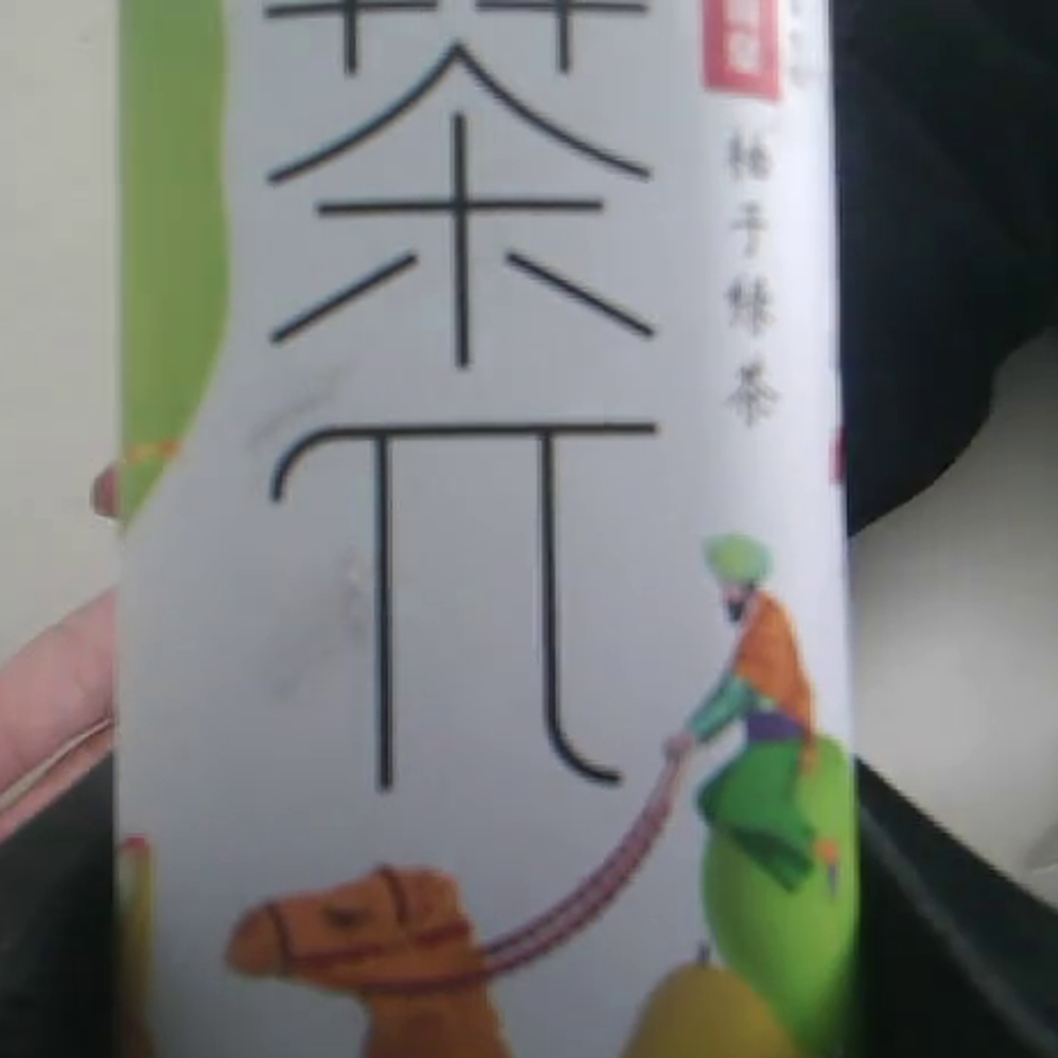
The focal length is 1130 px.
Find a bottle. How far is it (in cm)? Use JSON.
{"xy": [485, 694], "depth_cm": 7.8}
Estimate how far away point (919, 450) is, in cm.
36.4
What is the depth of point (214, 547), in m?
0.08
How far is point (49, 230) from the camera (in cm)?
37.4
